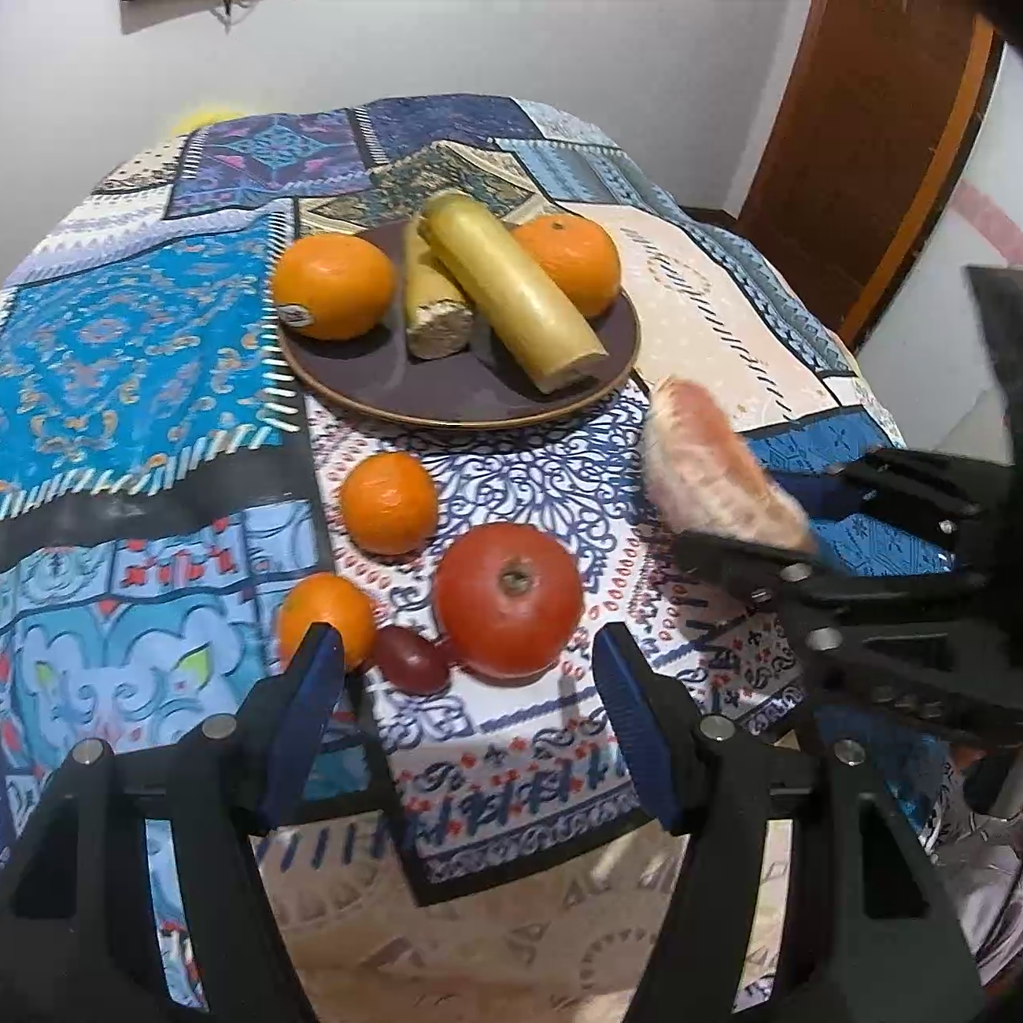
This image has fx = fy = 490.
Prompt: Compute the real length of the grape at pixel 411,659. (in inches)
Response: 1.1 inches or so.

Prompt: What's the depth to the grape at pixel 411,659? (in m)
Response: Estimated at 0.147 meters.

